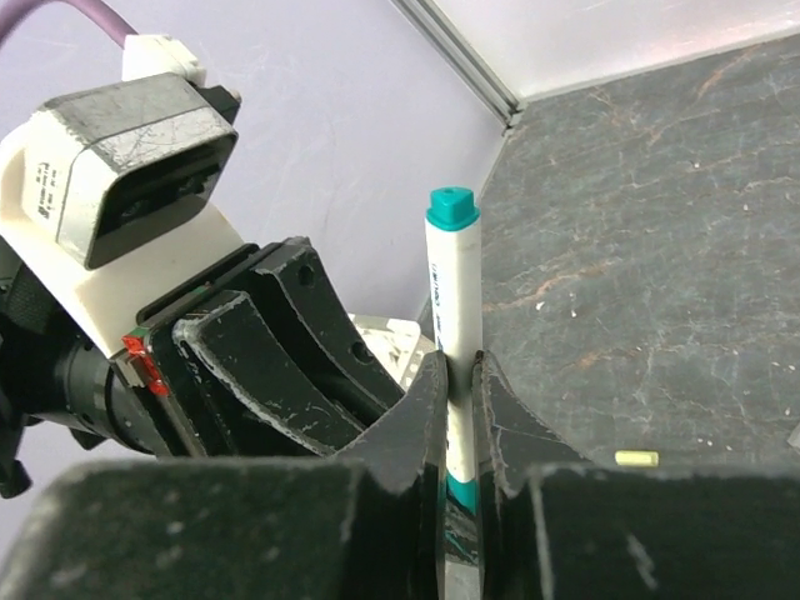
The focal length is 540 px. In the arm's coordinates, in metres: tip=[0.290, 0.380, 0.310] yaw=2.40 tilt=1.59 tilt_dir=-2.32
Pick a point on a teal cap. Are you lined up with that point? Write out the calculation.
Teal cap: pixel (454, 211)
Going straight down, the gripper lands at: (462, 362)
Error right in the picture ≈ 0.025 m
Error up in the picture ≈ 0.015 m
Picture right, in the arm's axes = (cos(yaw), sin(yaw)) = (cos(2.40), sin(2.40)) = (-0.737, 0.675)
Picture up, in the arm's axes = (-sin(yaw), cos(yaw)) = (-0.675, -0.737)
Move = error right · picture right + error up · picture up = 0.025 · (-0.737, 0.675) + 0.015 · (-0.675, -0.737) = (-0.029, 0.006) m
Goal = tip + move = (0.290, 0.380) + (-0.029, 0.006) = (0.261, 0.386) m
Distance to move = √((-0.029)² + 0.006²) = 0.030 m
Lined up (within 0.02 m)? 0.030 ≥ 0.02, so no
